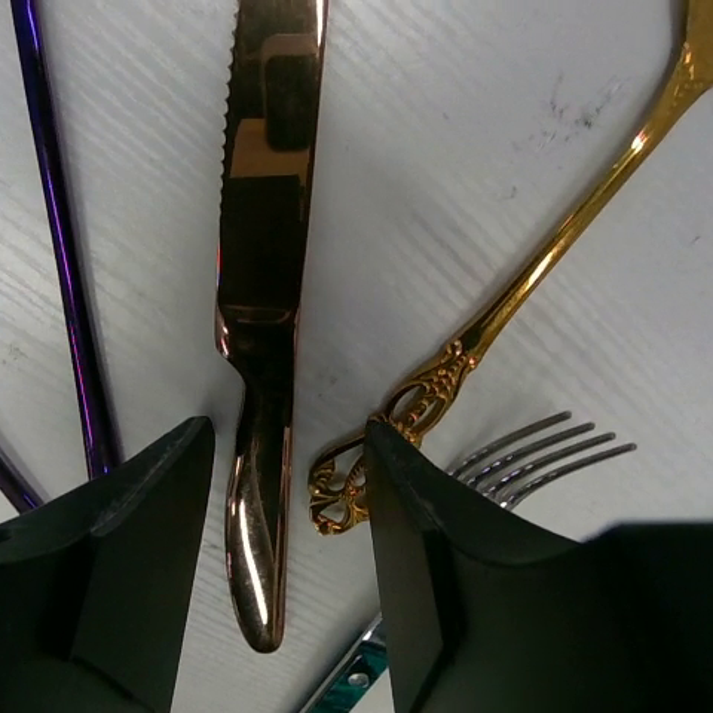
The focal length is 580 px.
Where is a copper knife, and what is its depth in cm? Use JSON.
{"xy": [265, 284], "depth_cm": 13.2}
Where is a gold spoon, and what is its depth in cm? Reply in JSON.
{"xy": [553, 253], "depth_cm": 13.5}
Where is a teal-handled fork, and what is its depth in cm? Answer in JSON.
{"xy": [536, 453], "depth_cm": 16.0}
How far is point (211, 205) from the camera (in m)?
0.13
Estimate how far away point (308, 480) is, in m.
0.16
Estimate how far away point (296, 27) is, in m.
0.11
